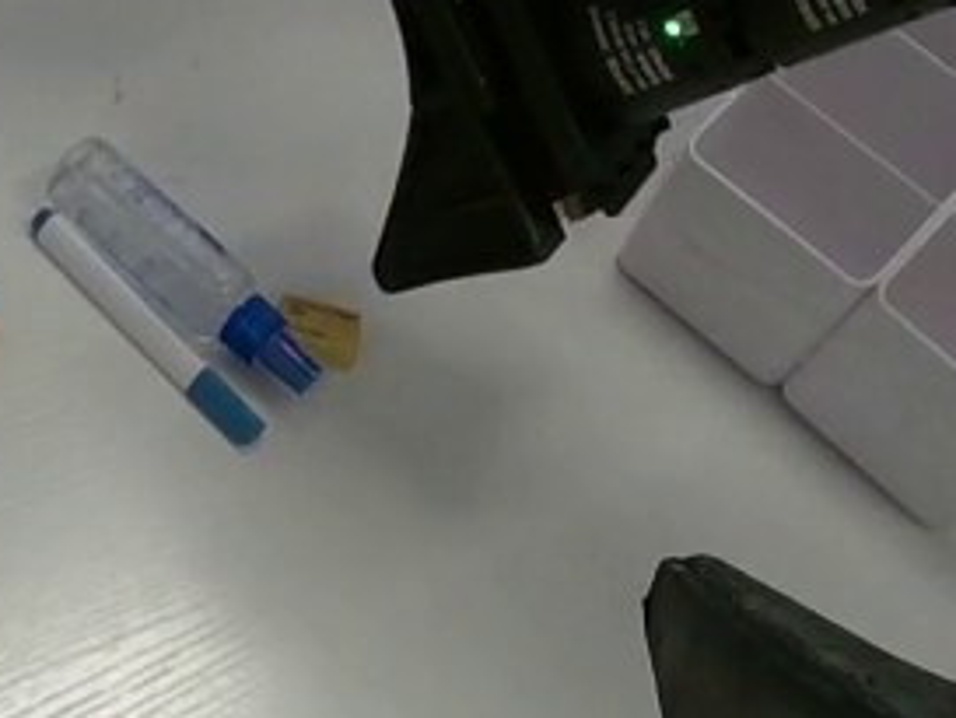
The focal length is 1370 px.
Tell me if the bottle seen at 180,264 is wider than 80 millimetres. Nope
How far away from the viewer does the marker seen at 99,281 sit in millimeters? 510 millimetres
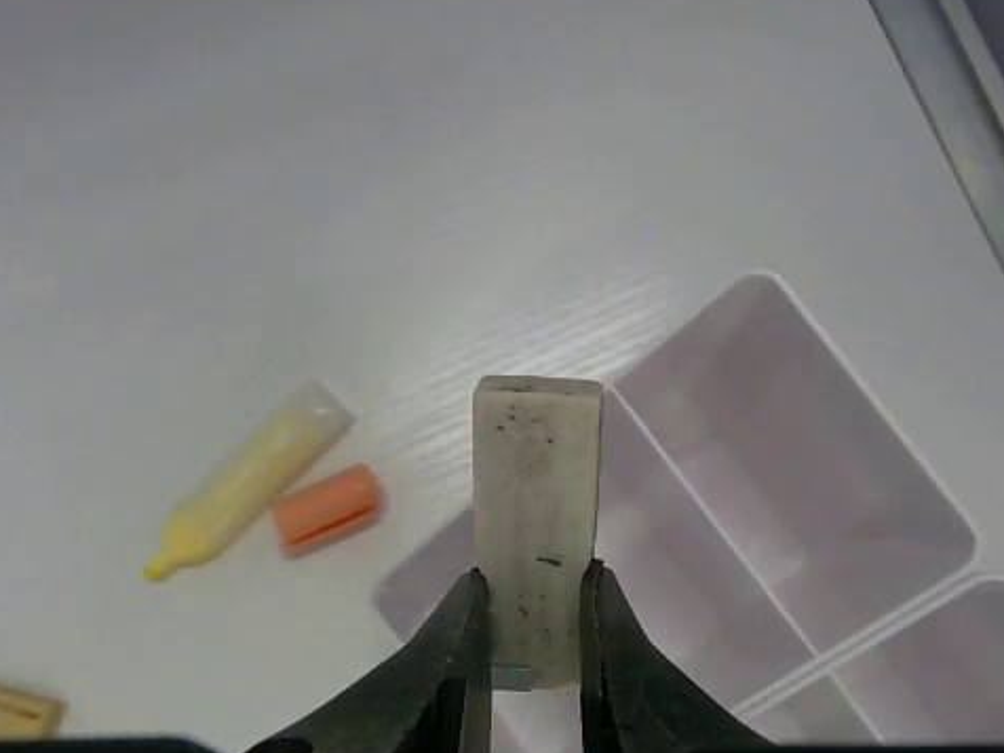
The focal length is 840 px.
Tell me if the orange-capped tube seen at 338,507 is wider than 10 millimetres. Yep
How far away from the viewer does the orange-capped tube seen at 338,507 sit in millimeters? 320 millimetres
